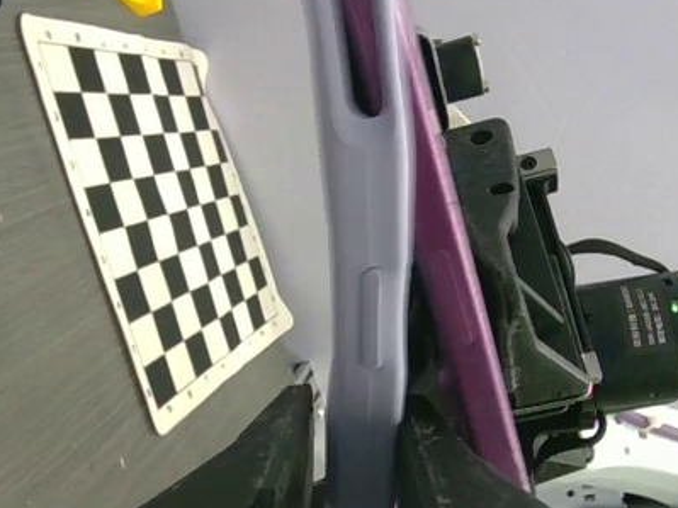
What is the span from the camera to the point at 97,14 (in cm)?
65.9

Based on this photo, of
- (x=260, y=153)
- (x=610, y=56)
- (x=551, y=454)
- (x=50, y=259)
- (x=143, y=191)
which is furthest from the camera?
(x=260, y=153)

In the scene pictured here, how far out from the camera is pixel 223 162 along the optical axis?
0.837 m

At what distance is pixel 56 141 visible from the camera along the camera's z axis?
560 millimetres

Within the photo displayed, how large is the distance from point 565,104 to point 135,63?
439 millimetres

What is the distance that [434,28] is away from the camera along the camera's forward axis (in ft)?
2.598

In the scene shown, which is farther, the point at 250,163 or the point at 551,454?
the point at 250,163

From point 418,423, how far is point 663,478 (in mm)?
381

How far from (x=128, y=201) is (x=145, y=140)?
0.079 m

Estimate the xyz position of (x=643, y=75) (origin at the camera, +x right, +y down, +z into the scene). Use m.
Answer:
(0.315, -0.184, 0.760)

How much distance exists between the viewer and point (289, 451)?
102 mm

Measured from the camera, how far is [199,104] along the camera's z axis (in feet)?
2.667

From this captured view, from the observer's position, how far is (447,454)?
0.098m

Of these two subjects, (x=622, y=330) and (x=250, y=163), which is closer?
(x=622, y=330)

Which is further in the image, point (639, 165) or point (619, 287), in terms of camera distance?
point (639, 165)

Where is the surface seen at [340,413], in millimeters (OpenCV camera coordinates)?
(0, 28, 126)

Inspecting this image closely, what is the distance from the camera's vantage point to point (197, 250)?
0.727 meters

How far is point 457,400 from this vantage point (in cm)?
13.0

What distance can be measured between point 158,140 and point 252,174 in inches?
7.59

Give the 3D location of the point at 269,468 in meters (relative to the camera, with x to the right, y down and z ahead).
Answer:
(-0.009, 0.028, 0.093)

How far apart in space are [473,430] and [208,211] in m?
0.664

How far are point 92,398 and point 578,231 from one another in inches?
21.62

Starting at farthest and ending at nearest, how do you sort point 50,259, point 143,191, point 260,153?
1. point 260,153
2. point 143,191
3. point 50,259
